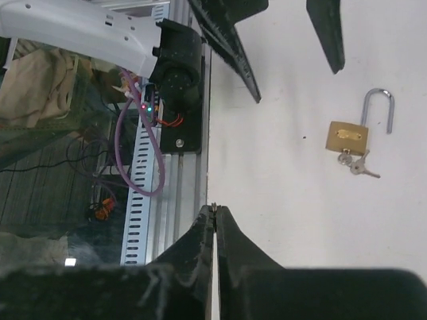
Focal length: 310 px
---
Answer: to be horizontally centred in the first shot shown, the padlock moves left.
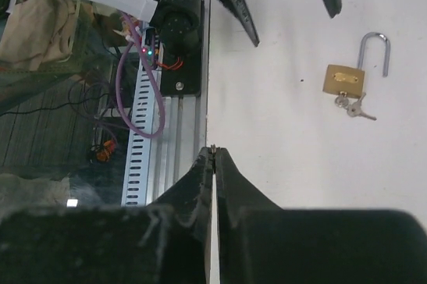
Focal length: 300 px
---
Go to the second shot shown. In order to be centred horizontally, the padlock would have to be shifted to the left.
